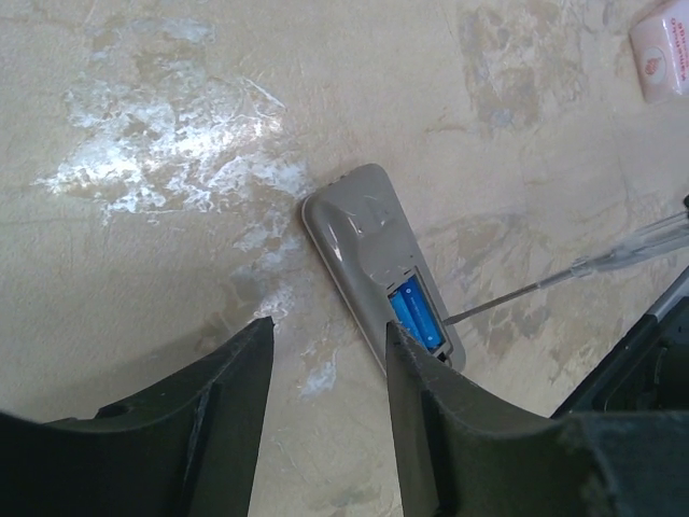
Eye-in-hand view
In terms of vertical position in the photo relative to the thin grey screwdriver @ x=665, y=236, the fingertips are further down.
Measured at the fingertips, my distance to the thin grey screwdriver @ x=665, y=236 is 12.5cm.
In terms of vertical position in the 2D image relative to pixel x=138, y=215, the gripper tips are further down.
